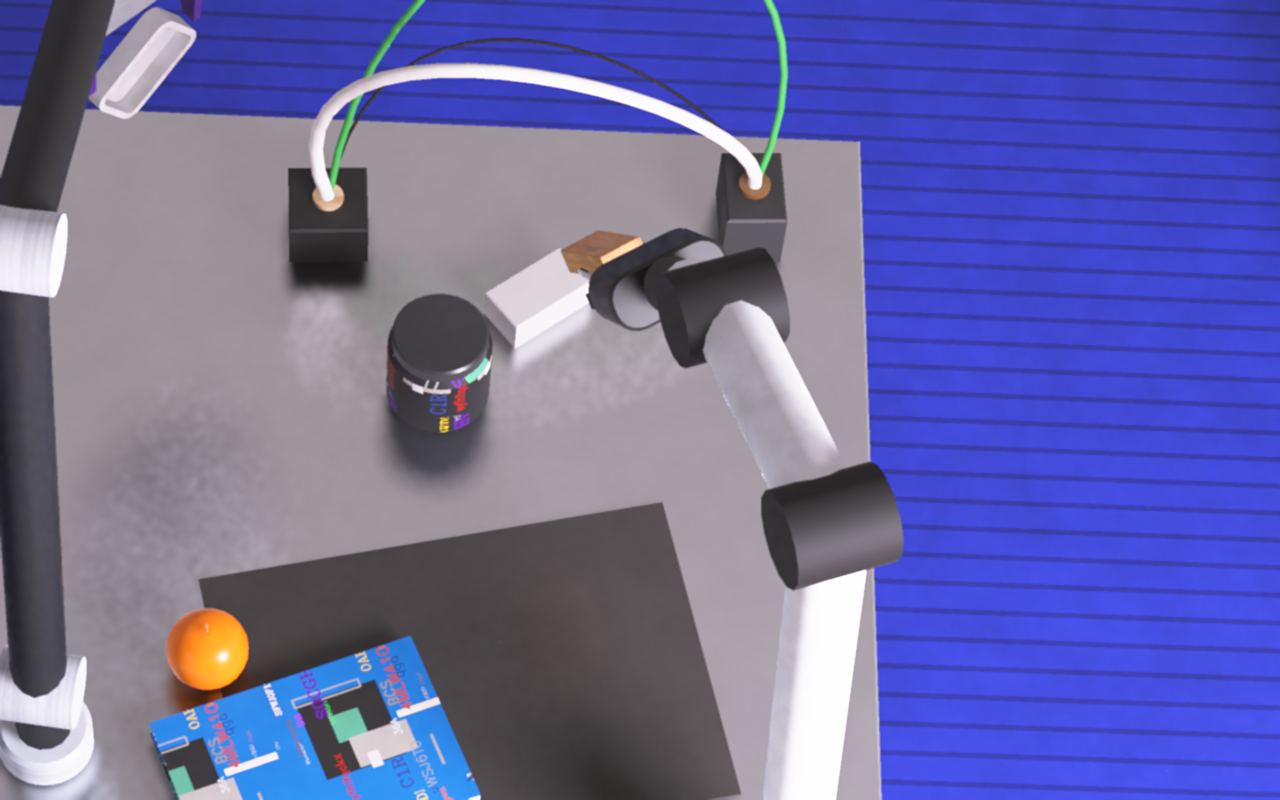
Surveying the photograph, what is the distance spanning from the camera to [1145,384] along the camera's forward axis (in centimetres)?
460.6

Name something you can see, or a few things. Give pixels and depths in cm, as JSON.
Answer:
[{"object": "tray", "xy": [141, 62], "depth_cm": 332.5}, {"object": "block", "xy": [597, 250], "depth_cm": 321.7}]

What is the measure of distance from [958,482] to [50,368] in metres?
1.793

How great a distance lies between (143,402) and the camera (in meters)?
3.496

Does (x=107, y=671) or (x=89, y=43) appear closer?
(x=89, y=43)

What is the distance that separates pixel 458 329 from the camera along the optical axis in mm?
3446

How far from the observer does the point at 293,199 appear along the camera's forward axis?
355.8 centimetres

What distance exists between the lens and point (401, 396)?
136.57 inches

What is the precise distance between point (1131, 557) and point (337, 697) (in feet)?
4.578

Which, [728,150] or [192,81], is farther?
[192,81]

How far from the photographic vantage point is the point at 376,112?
15.518 feet

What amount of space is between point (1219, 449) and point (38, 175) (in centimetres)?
205.2

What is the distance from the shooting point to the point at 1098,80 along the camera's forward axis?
15.840 feet

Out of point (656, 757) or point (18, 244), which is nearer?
point (18, 244)

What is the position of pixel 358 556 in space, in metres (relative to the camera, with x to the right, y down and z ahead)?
(-0.237, 0.132, 3.428)

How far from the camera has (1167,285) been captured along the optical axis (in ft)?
15.353

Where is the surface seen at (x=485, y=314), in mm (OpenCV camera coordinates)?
(-135, -75, 3566)

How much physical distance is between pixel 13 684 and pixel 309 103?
163.1cm
